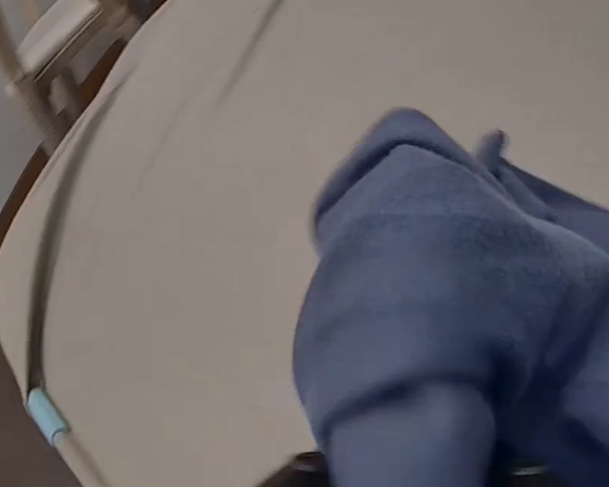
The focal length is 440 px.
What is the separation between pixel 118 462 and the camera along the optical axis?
22.3 cm

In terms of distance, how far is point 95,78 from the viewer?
4.620 feet

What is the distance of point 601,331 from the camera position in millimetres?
109

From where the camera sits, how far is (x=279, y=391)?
0.192 metres

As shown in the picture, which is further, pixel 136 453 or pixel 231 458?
pixel 136 453

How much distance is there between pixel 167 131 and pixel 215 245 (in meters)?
0.123

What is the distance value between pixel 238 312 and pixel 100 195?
0.183m

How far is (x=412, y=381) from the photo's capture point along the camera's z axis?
88 millimetres

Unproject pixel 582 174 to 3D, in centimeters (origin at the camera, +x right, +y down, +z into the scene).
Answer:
(12.1, -3.2, 16.5)

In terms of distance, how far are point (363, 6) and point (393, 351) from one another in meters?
0.272

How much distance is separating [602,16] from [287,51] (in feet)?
0.690

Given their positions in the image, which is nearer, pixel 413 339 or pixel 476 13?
pixel 413 339

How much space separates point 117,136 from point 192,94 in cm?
8.2

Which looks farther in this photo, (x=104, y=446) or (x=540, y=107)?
(x=104, y=446)

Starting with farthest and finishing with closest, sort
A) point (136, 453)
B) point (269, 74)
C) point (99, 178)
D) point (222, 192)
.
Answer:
point (99, 178)
point (269, 74)
point (222, 192)
point (136, 453)

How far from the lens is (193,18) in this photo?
0.392 meters

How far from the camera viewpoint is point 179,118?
12.53 inches

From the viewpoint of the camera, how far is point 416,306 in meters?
0.095

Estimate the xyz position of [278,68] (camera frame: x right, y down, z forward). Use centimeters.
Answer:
(-2.2, -12.0, 29.0)

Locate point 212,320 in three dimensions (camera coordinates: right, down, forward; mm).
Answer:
(-49, 39, 226)

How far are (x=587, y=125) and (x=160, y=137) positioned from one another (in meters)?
0.284

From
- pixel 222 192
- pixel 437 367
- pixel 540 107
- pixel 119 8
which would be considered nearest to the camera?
pixel 437 367

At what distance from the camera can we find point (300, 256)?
0.707 feet
